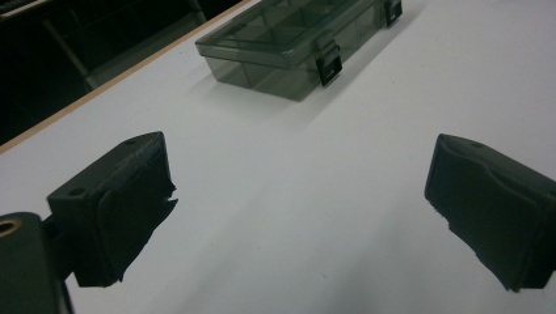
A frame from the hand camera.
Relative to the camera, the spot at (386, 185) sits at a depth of 16.3cm.
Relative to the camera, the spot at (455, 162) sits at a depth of 7.9cm.
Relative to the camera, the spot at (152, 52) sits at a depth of 168.0cm.
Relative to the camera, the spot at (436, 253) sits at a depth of 12.9cm.
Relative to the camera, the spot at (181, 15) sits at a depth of 174.9cm.
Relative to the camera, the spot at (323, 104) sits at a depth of 23.7cm.
